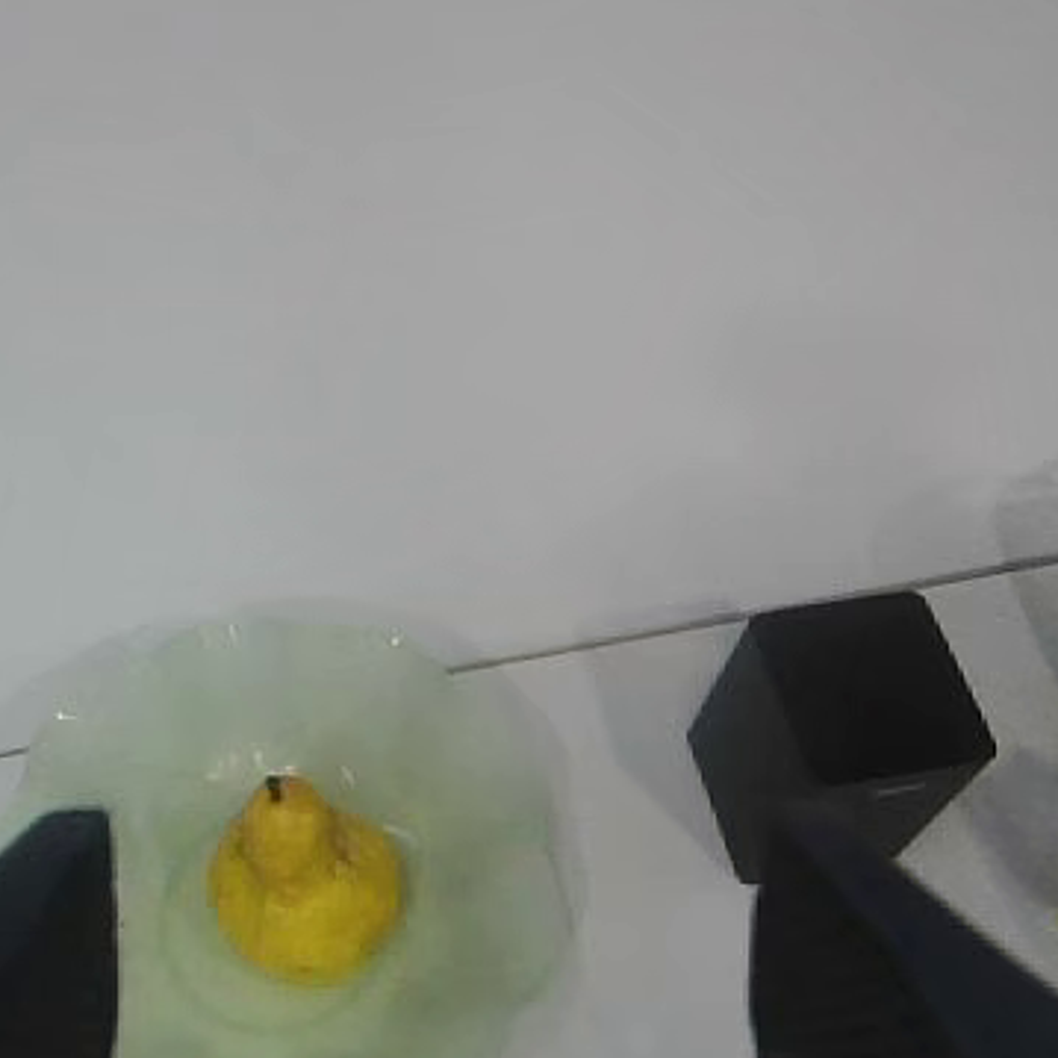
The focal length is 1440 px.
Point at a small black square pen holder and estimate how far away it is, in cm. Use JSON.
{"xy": [841, 708], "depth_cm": 54.4}
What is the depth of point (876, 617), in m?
0.57
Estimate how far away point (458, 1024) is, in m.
0.55
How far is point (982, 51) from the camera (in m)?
0.93
